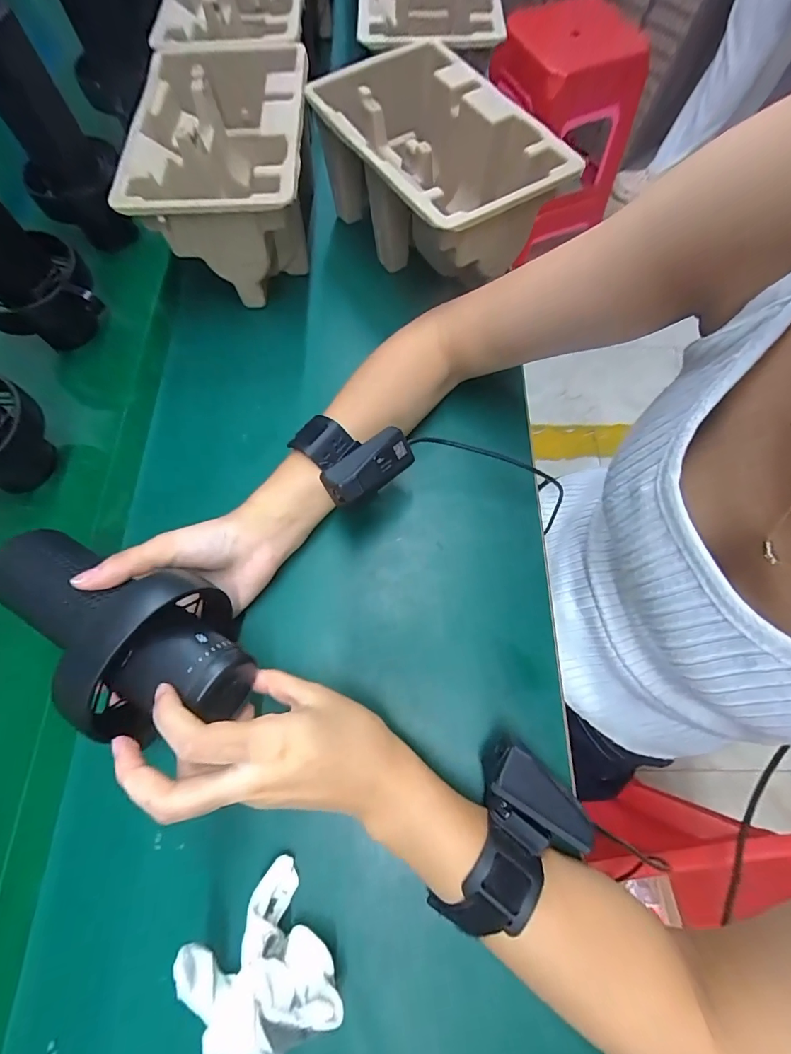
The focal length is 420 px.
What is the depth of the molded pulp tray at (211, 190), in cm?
41.7
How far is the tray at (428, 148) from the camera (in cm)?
40.7
